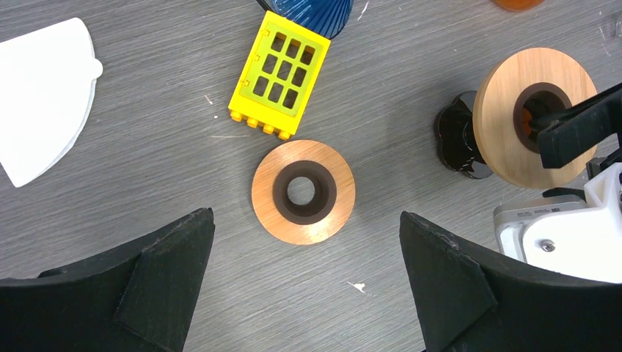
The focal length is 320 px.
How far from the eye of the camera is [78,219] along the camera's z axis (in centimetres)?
28.8

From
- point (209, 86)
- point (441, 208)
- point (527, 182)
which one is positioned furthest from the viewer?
point (441, 208)

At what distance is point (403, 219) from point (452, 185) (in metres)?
0.24

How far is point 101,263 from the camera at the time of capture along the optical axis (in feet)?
0.27

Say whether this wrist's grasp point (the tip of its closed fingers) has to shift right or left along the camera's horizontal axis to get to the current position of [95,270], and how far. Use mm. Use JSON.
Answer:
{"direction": "left", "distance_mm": 49}

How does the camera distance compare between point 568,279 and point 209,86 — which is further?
point 209,86

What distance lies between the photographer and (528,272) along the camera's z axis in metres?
0.07

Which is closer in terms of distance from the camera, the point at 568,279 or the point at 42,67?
the point at 568,279

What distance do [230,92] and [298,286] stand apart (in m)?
0.21

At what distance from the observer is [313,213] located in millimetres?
305

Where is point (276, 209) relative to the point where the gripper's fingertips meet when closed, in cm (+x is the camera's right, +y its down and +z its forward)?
(-2.9, 1.1, 14.8)

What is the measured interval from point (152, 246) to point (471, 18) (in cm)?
40.4

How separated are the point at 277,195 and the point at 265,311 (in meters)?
0.12

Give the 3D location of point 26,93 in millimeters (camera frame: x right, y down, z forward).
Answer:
(-250, -74, 276)

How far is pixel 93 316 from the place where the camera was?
6.7 centimetres

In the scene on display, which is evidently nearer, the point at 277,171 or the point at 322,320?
the point at 277,171

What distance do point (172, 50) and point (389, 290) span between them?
329 mm

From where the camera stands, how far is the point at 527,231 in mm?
158

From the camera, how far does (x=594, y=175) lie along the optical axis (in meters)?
0.17

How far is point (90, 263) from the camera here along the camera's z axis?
3.23 inches

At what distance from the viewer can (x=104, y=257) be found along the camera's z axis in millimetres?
88

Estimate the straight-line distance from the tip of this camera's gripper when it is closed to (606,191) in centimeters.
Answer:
14.9

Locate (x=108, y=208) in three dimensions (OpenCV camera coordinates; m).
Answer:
(-0.188, 0.028, 0.292)

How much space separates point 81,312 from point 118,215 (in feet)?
0.87

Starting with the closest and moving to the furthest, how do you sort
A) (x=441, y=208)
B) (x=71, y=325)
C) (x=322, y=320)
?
(x=71, y=325)
(x=322, y=320)
(x=441, y=208)

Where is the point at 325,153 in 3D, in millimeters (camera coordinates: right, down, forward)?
(14, -23, 304)

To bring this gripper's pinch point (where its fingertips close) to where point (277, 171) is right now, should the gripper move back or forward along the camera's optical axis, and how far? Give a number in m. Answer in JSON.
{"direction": "forward", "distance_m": 0.147}
